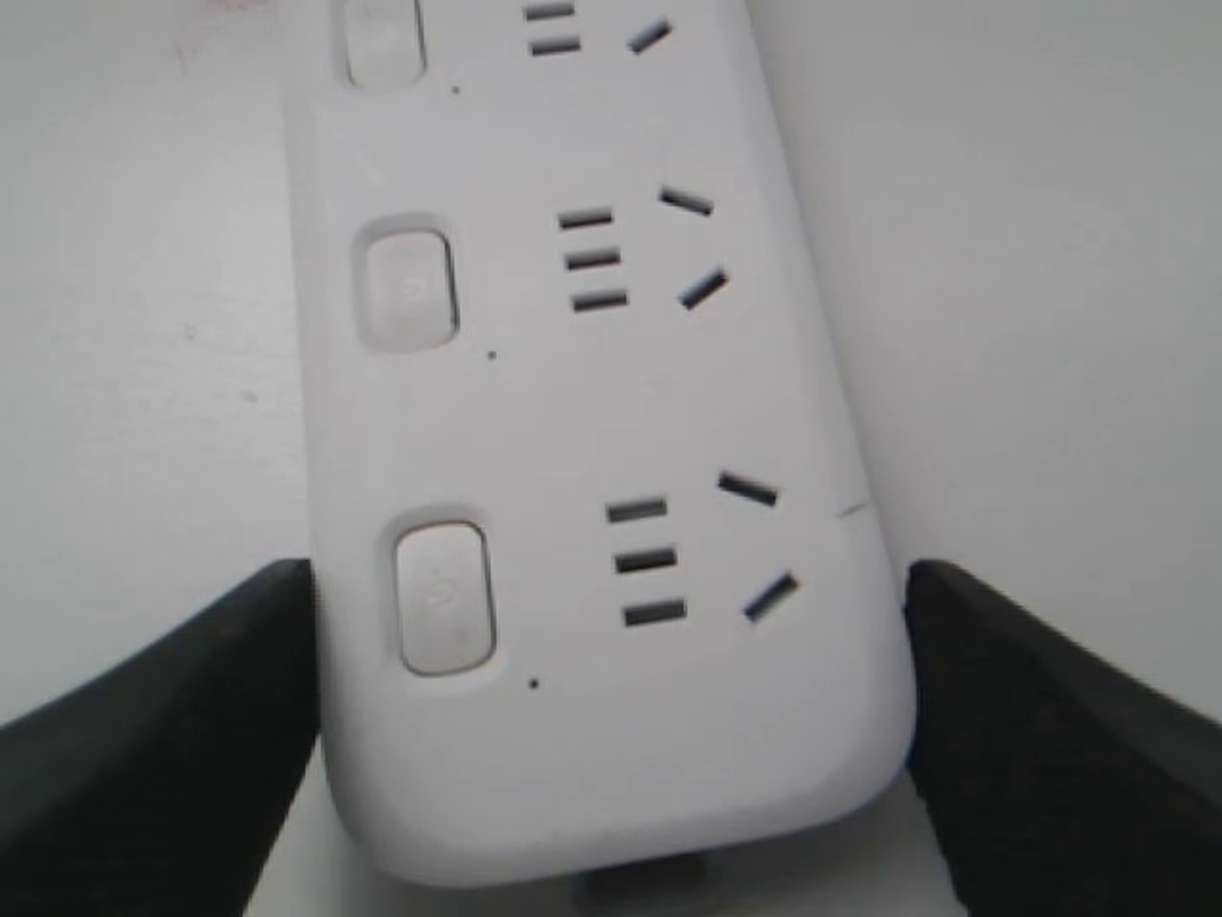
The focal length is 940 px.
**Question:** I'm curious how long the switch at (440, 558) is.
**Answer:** Approximately 1.7 cm.

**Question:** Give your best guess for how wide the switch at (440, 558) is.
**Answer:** Somewhere near 1.1 cm.

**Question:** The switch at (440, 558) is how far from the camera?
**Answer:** Roughly 11.1 cm.

